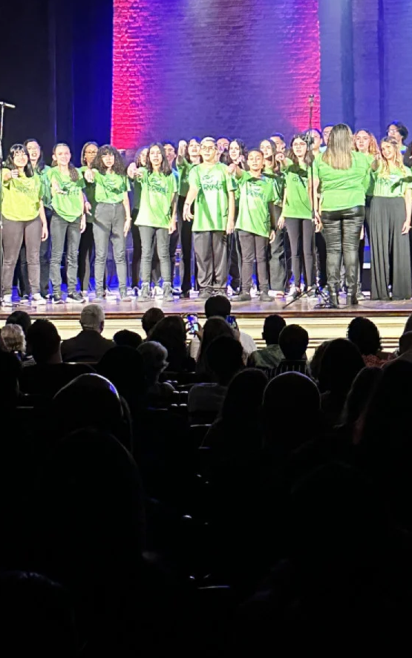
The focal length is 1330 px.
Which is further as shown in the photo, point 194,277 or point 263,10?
point 263,10

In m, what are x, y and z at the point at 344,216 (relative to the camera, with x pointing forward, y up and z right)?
(11.78, 1.00, 1.23)

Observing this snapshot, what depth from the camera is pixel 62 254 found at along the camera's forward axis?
13.2 metres

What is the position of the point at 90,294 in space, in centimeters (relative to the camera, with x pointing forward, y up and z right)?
(1340, 35, -116)

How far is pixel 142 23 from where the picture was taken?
51.3 feet

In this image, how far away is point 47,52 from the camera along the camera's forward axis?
14.4m

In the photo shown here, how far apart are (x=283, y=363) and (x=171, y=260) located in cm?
715

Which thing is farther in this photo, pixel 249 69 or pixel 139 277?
pixel 249 69

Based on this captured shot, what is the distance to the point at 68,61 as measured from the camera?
49.3 feet

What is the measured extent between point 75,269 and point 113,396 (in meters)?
9.24

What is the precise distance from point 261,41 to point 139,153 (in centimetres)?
354

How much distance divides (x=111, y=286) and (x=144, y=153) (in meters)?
2.47

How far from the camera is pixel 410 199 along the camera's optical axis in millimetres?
11562

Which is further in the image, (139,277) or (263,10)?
(263,10)

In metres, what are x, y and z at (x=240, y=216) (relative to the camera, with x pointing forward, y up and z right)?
(12.32, 1.05, 0.32)

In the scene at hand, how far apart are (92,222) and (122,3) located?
392cm

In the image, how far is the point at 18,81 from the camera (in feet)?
47.0

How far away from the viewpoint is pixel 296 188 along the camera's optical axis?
1223 centimetres

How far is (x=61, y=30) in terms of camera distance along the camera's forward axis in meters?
14.8

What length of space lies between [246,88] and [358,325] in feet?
33.9

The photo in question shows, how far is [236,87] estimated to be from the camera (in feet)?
52.4
